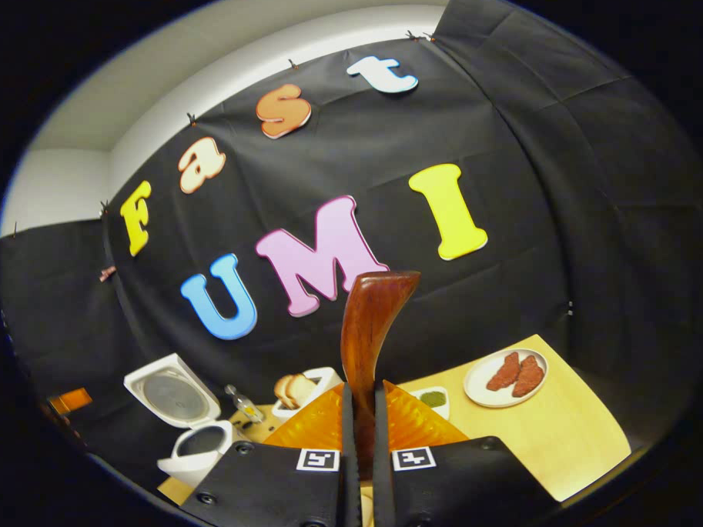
The distance between the lens and the small divided dish at (432, 399) is forty-nine centimetres.
The distance between the lens and the point at (246, 262) is eighty centimetres.
The distance between the lens and the point at (519, 245) is sixty-five centimetres.
The distance between the lens and the point at (483, 365) is fifty centimetres.
